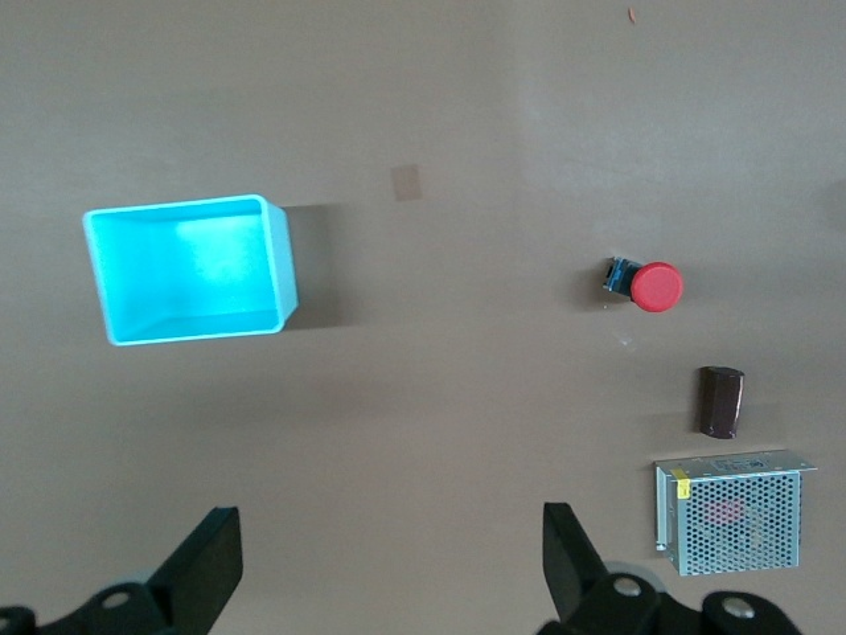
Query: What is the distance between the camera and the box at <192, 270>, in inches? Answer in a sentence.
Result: The box at <192, 270> sits 18.4 inches from the camera.
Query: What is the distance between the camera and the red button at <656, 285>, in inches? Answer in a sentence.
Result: The red button at <656, 285> sits 15.2 inches from the camera.
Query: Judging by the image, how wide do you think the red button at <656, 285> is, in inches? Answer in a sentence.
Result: For the red button at <656, 285>, the width is 1.5 inches.
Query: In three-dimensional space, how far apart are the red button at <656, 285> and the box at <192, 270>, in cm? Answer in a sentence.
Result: The red button at <656, 285> and the box at <192, 270> are 39.7 centimeters apart.
